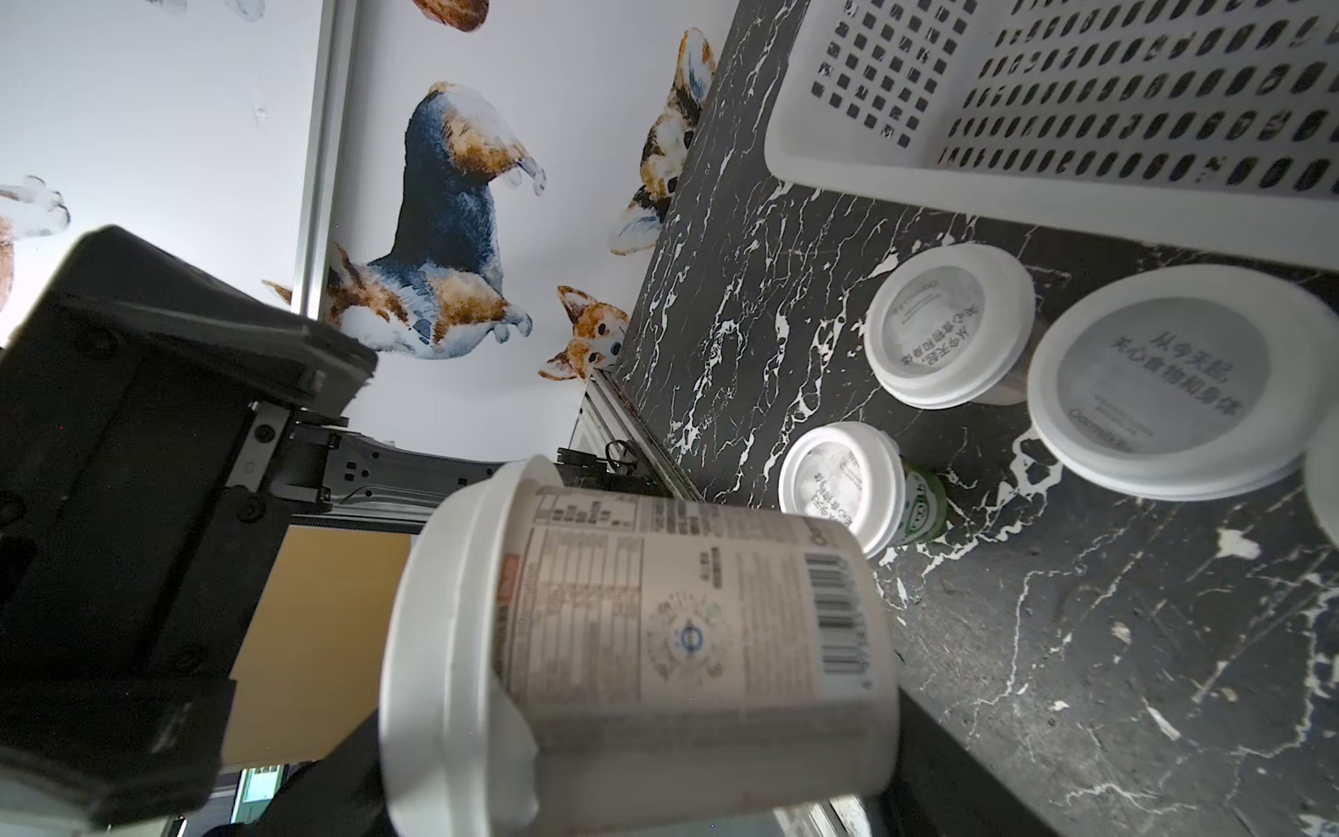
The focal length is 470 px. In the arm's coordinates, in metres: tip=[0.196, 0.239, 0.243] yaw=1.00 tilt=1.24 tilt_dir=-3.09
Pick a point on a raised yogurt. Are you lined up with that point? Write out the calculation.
Raised yogurt: pixel (689, 615)
Spot straight below the gripper: (1109, 672)
Error right in the image ≈ 0.027 m (as if seen from straight overhead; perspective puts the point's pixel left of the landing spot)
Error up in the image ≈ 0.011 m
Image right, in the arm's axes = (cos(yaw), sin(yaw)) = (cos(1.00), sin(1.00)) = (0.540, 0.841)
Image up, in the arm's axes = (-sin(yaw), cos(yaw)) = (-0.841, 0.540)
Move = error right · image right + error up · image up = 0.027 · (0.540, 0.841) + 0.011 · (-0.841, 0.540) = (0.005, 0.029) m
Target = tip + move = (0.196, 0.239) + (0.005, 0.029) = (0.201, 0.268) m
Length of the move = √(0.005² + 0.029²) = 0.029 m
Lined up (within 0.02 m)? 0.029 ≥ 0.02, so no
